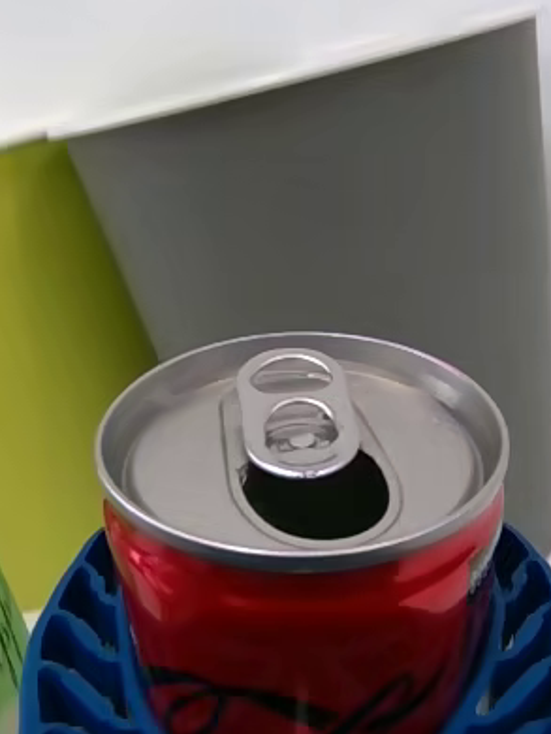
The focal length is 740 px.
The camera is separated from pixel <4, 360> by 13.3 in.
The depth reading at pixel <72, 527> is 15.1 in.
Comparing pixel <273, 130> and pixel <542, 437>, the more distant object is pixel <542, 437>.
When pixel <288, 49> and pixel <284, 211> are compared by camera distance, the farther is pixel <288, 49>.
